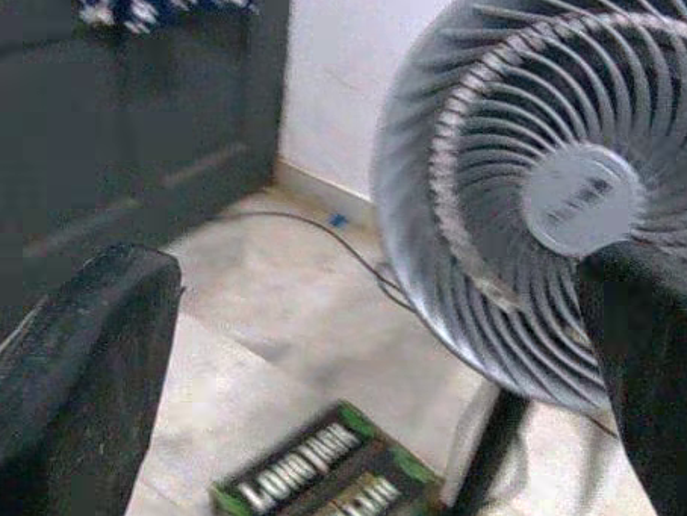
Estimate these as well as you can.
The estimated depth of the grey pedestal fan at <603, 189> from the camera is 31.5 centimeters.
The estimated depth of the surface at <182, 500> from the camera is 87.5 centimeters.
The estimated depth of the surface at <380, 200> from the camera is 38.8 centimeters.
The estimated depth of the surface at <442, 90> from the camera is 36.1 centimeters.
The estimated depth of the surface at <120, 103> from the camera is 102.3 centimeters.
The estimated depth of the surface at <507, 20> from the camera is 32.8 centimeters.
